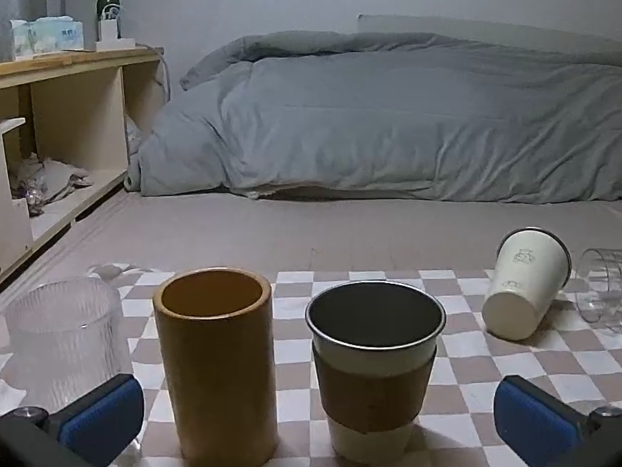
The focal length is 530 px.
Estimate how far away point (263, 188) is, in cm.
111.8
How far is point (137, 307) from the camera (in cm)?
52.6
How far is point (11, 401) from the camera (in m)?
0.406
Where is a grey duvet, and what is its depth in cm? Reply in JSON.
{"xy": [420, 115], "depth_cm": 116.0}
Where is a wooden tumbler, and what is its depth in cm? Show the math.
Location: (231, 396)
Endpoints: (165, 373), (273, 369)
Size in the image = sqrt((273 - 165)^2 + (373 - 369)^2) = 108 px
Physical size: about 6.5 cm
Depth = focal length * physical size / size in the image = 530 * 6.5 / 108 = 31.9 cm
